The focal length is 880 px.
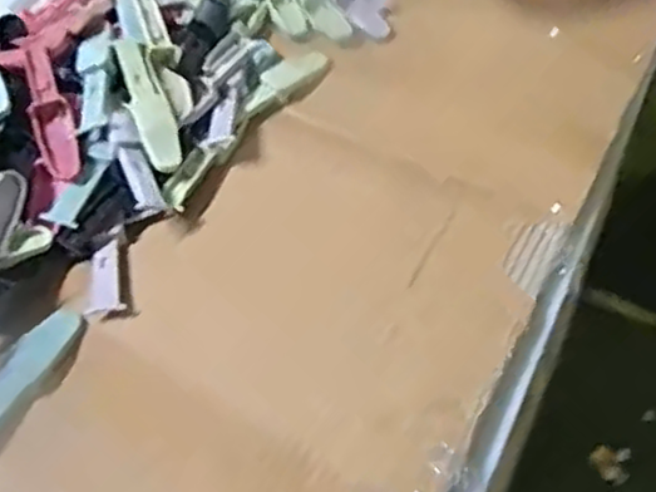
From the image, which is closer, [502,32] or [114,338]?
[114,338]

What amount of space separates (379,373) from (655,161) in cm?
74.2

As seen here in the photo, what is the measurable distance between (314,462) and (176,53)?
29.1 cm

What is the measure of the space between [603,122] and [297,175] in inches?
8.22

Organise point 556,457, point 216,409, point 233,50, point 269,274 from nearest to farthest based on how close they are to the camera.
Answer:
point 216,409 < point 269,274 < point 233,50 < point 556,457

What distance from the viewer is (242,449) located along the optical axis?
457 millimetres

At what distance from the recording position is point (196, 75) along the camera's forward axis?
22.91 inches

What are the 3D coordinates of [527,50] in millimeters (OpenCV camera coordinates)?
(146, -143, 641)

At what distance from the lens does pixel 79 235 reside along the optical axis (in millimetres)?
520

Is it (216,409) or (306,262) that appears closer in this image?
(216,409)

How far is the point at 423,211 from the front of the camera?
55.5 centimetres

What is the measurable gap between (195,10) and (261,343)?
0.849 ft

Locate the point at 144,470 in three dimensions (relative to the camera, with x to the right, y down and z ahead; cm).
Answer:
(-9.4, 11.4, 45.3)

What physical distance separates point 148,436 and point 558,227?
270 millimetres

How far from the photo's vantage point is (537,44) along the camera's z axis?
644mm

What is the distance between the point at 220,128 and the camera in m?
0.564

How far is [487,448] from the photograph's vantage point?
0.461m

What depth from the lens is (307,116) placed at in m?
0.600

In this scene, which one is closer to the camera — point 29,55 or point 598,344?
point 29,55

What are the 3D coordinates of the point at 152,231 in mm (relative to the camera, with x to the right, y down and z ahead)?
(-108, -9, 540)

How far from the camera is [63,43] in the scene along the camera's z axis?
0.580 meters

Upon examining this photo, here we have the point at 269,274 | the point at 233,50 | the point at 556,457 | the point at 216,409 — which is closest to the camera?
the point at 216,409

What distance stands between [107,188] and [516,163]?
26.1 cm
